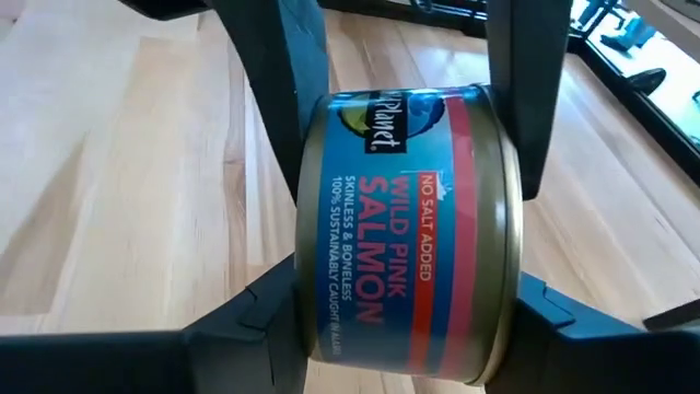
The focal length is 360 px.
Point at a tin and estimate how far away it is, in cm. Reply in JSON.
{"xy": [409, 203], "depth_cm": 7.1}
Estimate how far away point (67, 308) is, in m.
0.176
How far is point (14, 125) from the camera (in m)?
0.228
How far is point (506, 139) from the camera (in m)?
0.075
